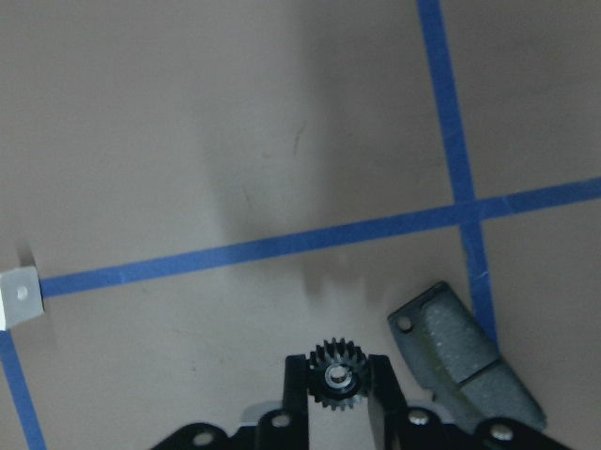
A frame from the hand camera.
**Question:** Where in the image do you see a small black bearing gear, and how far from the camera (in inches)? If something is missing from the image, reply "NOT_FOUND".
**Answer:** column 337, row 367, 6 in

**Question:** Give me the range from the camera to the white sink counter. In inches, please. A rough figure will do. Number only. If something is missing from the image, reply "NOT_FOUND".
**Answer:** NOT_FOUND

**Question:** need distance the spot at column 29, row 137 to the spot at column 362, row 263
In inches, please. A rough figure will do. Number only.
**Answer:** 7

